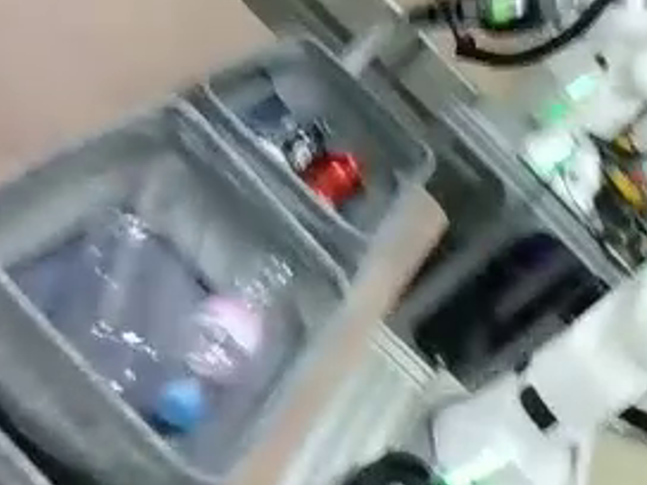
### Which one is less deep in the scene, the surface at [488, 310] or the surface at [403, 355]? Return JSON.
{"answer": "surface at [403, 355]"}

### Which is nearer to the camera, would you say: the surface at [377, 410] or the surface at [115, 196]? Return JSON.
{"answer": "surface at [115, 196]"}

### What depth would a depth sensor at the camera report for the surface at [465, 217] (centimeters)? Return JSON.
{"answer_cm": 211.2}

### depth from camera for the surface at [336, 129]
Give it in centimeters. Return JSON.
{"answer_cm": 100.1}

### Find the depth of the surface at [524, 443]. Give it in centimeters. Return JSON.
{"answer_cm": 92.1}

